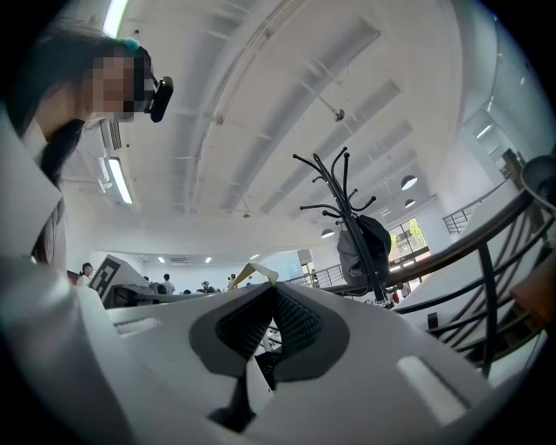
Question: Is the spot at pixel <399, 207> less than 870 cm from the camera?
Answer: yes

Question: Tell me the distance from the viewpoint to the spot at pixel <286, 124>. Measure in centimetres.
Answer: 217.2

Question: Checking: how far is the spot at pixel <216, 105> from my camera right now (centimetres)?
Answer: 146.4

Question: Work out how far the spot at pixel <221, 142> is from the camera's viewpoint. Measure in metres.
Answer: 2.160

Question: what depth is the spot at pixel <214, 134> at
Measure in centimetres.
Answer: 190.2

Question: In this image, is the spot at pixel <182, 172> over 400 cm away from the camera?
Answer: no

